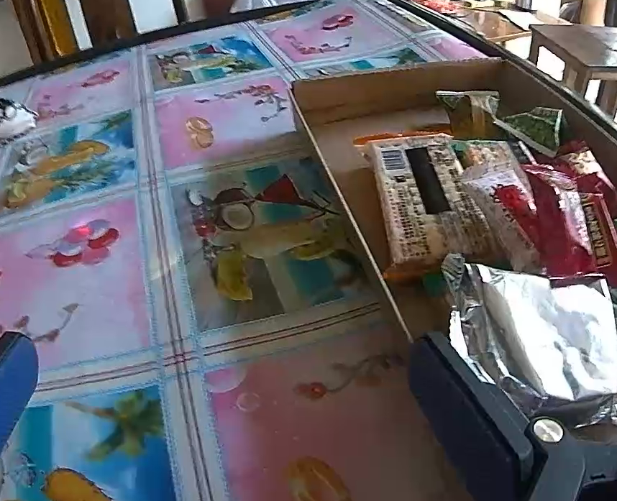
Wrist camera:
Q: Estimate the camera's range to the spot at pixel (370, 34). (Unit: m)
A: 0.472 m
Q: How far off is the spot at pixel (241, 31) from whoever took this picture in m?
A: 0.518 m
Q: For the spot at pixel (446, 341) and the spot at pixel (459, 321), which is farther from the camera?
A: the spot at pixel (459, 321)
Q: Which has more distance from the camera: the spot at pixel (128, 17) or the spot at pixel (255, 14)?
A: the spot at pixel (128, 17)
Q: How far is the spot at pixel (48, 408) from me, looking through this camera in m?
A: 0.179 m
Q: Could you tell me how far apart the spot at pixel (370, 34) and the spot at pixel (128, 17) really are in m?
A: 0.745 m
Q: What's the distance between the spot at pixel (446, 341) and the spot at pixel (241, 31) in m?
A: 0.529 m
